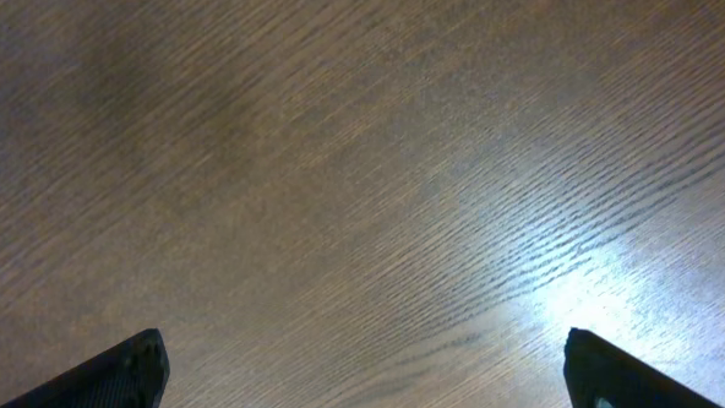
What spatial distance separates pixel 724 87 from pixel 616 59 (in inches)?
2.46

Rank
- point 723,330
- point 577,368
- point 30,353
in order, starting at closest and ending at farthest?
1. point 577,368
2. point 30,353
3. point 723,330

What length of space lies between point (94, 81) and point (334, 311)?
16.6 cm

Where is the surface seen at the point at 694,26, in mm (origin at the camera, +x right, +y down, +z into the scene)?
(170, -91, 204)

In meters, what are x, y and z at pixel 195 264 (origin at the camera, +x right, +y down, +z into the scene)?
(-0.088, 0.032, 0.208)

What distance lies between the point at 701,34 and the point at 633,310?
15.2cm

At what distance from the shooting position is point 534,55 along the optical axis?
0.659 feet

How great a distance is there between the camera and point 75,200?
197 millimetres

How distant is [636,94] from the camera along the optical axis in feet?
0.683

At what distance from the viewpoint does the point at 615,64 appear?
0.205 metres

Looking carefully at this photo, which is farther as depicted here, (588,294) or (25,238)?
(588,294)

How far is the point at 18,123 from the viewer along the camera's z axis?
7.42 inches

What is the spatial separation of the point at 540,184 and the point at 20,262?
27.6 cm

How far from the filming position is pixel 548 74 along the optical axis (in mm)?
203

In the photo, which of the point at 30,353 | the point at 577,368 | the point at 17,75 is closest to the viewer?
the point at 577,368

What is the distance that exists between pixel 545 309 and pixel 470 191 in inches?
3.29

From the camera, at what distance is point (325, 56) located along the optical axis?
19.4 cm

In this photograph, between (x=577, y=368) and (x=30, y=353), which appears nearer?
(x=577, y=368)

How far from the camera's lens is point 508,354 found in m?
0.231

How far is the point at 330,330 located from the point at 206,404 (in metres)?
0.084

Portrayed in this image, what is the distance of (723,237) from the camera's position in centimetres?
22.7

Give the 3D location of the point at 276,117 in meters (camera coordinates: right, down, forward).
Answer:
(-0.043, -0.043, 0.197)

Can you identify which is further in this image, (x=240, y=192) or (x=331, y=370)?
(x=331, y=370)
